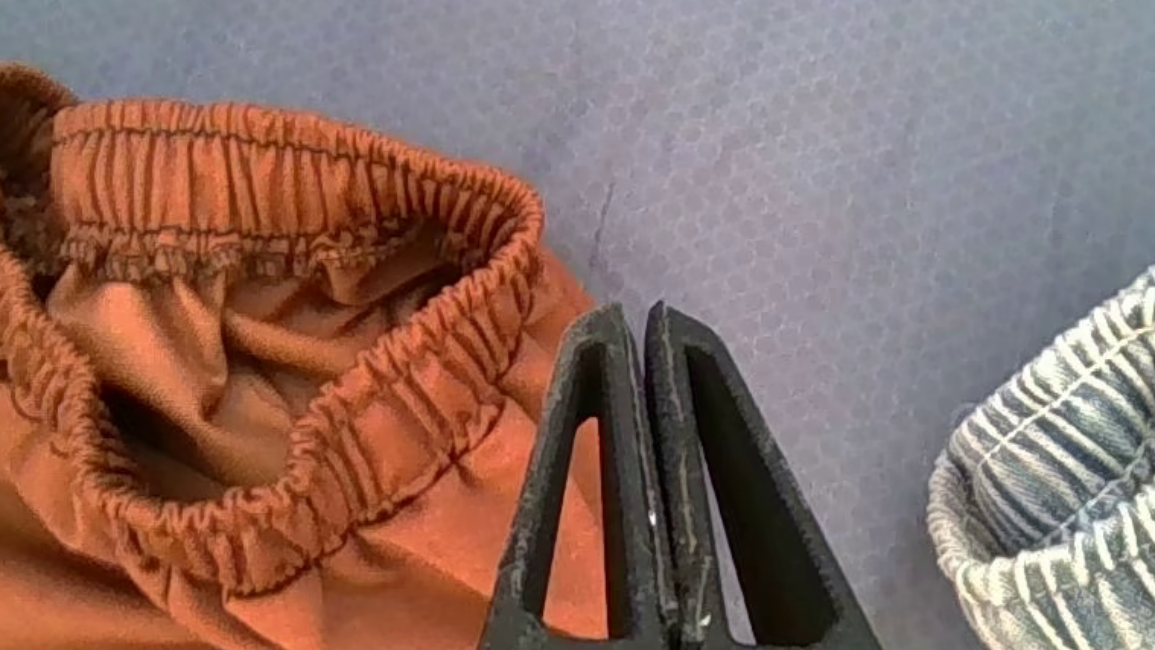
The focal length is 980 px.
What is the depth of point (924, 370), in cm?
31.3
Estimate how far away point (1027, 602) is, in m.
0.230
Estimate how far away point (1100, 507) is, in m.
0.237
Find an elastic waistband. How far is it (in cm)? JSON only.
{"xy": [26, 183], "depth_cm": 26.1}
